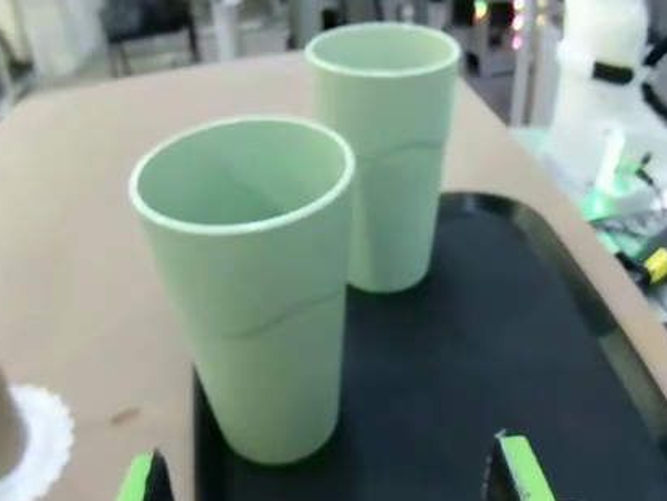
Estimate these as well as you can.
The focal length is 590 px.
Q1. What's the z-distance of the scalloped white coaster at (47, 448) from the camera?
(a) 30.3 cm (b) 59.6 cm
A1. a

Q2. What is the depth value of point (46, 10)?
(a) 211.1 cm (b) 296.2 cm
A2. b

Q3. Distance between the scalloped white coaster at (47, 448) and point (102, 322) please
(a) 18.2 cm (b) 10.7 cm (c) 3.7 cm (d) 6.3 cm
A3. b

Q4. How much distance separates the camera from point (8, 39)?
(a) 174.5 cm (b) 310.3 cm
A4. b

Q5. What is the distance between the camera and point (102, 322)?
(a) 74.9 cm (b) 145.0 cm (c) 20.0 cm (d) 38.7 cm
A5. d

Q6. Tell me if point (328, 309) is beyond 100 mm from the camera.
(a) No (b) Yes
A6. b

